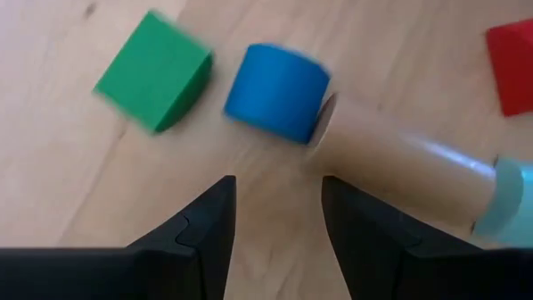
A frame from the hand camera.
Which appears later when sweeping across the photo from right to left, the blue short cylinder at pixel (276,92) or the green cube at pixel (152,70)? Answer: the green cube
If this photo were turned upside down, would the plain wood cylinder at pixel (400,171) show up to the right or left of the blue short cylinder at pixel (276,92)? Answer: left
